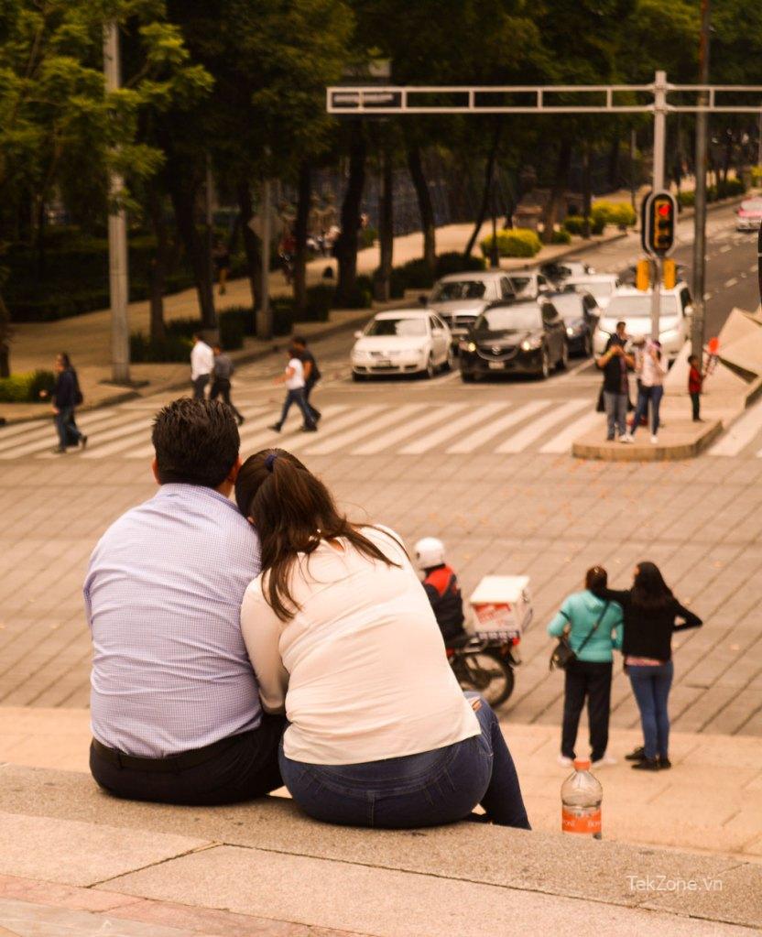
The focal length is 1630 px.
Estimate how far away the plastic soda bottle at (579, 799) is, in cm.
588.7
